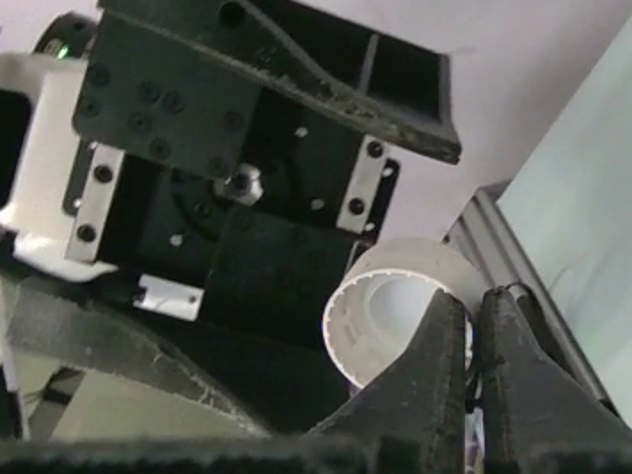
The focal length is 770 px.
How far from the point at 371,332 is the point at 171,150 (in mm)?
117

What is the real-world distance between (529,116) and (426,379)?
0.781 meters

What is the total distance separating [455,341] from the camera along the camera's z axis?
110 millimetres

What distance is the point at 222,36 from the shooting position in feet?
0.711

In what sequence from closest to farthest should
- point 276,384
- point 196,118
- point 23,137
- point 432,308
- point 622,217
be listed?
point 432,308 < point 276,384 < point 196,118 < point 23,137 < point 622,217

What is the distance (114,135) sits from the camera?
0.246 meters

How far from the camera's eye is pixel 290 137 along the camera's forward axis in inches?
9.95

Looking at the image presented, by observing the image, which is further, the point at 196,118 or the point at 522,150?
the point at 522,150

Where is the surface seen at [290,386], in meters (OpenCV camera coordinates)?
(-0.006, 0.042, 0.225)

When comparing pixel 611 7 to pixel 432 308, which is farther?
pixel 611 7

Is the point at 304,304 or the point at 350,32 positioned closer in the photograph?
the point at 350,32

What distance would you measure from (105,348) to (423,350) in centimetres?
15.6

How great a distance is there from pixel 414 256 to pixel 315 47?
0.357ft

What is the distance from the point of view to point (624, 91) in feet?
2.258

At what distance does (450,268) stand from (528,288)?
53.9cm

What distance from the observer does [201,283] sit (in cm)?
27.0

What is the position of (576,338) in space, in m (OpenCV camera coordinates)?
(0.215, 0.085, 0.610)

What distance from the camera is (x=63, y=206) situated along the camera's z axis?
26.4 cm

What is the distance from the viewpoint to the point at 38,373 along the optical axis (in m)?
0.918

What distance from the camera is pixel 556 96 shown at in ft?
2.681

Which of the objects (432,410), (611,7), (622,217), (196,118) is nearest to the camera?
(432,410)

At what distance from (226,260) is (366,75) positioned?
76 mm

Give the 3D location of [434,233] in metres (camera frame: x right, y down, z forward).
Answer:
(0.142, -0.004, 0.905)
